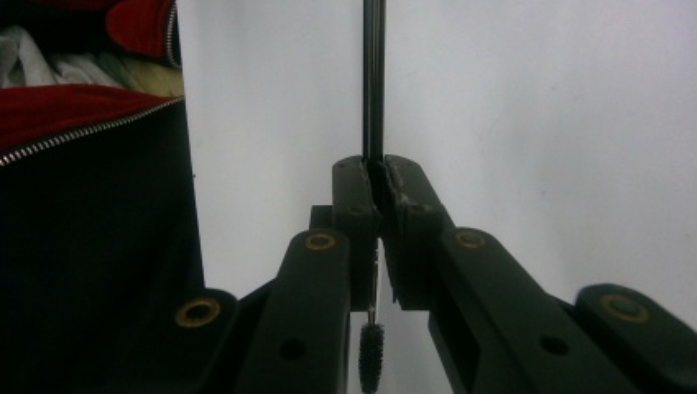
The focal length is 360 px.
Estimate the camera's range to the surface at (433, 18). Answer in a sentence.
Its depth is about 18.5 cm.
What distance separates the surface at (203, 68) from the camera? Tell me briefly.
About 23.4 cm from the camera.
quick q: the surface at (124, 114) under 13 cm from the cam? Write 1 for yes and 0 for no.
0
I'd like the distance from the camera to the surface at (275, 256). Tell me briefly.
Close to 19.8 cm.
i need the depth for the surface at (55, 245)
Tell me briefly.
Approximately 20.4 cm.
